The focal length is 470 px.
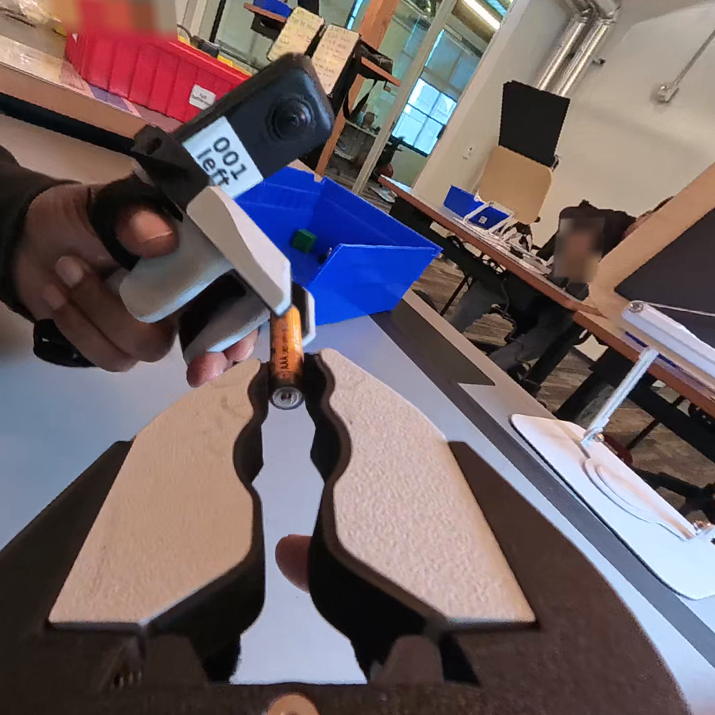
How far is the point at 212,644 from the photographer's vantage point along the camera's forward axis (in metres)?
0.066

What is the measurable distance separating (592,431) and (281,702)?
0.602 meters

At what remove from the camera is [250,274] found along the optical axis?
15.3 cm

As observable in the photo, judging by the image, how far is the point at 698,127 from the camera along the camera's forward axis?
14.466 feet

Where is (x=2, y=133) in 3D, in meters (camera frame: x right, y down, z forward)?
(-0.428, -0.266, 0.531)

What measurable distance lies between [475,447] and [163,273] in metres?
0.364

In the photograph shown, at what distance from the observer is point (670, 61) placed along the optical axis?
4616 mm

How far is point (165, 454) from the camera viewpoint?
0.086 metres

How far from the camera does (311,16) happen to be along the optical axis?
9.507 feet

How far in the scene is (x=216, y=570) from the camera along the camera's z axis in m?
0.065

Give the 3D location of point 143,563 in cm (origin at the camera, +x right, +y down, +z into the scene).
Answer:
(-3.2, 3.1, 6.4)

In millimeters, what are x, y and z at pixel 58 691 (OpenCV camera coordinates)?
(-35, 40, 48)

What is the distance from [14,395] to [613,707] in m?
0.280

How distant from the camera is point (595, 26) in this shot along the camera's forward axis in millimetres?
4952

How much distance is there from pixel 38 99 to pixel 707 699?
35.84 inches

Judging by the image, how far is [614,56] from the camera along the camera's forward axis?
16.164 ft
